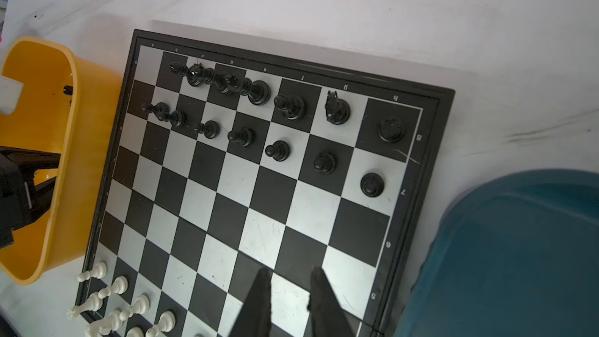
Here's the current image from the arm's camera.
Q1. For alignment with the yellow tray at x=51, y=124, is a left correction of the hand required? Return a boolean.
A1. true

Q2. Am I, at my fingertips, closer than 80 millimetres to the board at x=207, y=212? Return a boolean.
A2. false

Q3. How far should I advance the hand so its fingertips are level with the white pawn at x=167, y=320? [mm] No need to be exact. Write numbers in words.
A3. eighty millimetres

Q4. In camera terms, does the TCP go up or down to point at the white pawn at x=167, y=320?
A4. down

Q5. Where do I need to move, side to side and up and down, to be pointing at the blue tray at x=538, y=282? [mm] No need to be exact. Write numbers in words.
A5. one hundred fifty-four millimetres right, then fifty-six millimetres down

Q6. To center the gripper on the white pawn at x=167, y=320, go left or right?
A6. left

